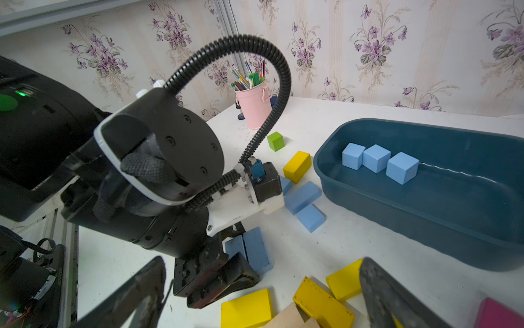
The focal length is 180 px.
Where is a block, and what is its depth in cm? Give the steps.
Pixel: (246, 312)
Endpoints: (220, 316), (271, 306)
Size in the image = sqrt((271 - 220)**2 + (316 - 306)**2) = 52 px
True size ~ 6.2 cm
Distance = focal length * true size / size in the image = 180 * 6.2 / 52 = 21.5 cm
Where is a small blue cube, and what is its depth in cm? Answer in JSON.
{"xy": [402, 164], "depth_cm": 28.8}
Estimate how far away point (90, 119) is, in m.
0.14
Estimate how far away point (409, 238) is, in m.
0.24
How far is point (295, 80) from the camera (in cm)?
67.3
